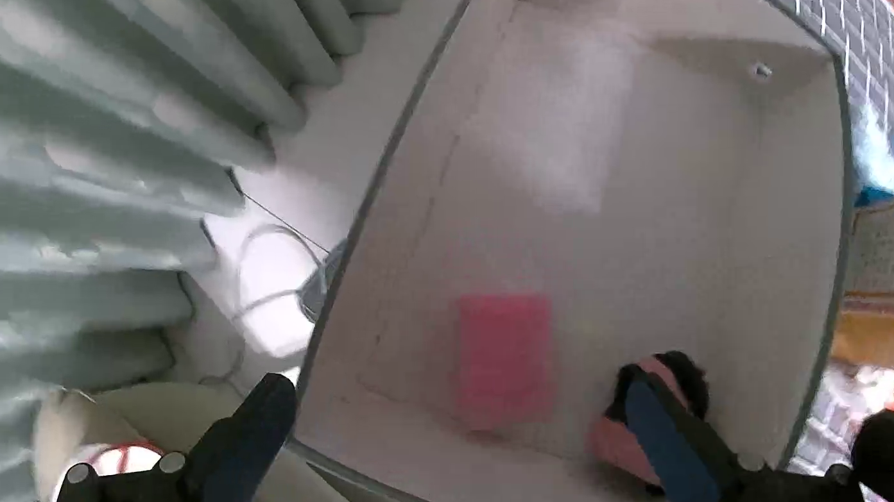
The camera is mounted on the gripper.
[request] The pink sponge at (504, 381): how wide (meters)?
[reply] About 0.047 m, judging by the image.
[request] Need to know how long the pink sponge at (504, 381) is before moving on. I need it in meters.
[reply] I'd say 0.067 m.
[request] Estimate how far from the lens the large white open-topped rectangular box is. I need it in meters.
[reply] The camera is 0.218 m from the large white open-topped rectangular box.
